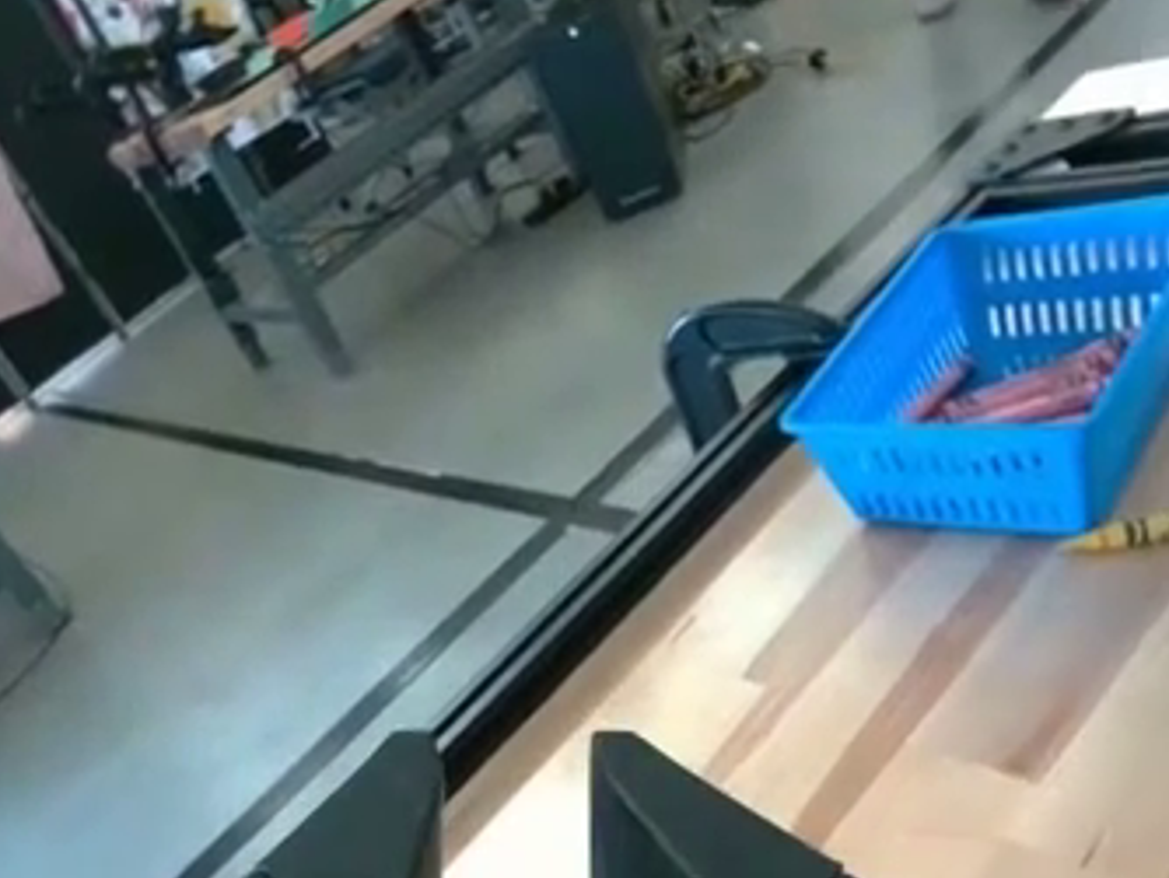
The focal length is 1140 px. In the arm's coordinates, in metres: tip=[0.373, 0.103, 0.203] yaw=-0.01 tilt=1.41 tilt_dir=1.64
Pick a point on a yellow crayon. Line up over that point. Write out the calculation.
Yellow crayon: pixel (1132, 533)
Where the gripper would land: below the picture
Gap right in the picture ≈ 0.164 m
Gap up in the picture ≈ 0.257 m
Picture right, in the arm's axes = (cos(yaw), sin(yaw)) = (cos(-0.01), sin(-0.01)) = (1.000, -0.010)
Picture up, in the arm's axes = (-sin(yaw), cos(yaw)) = (0.010, 1.000)
Move = gap right × picture right + gap up × picture up = 0.164 × (1.000, -0.010) + 0.257 × (0.010, 1.000) = (0.167, 0.255) m
New position = tip + move = (0.373, 0.103) + (0.167, 0.255) = (0.540, 0.358) m
Distance to move = √(0.167² + 0.255²) = 0.305 m
Lined up before moving (within 0.02 m)? 0.305 ≥ 0.02, so no
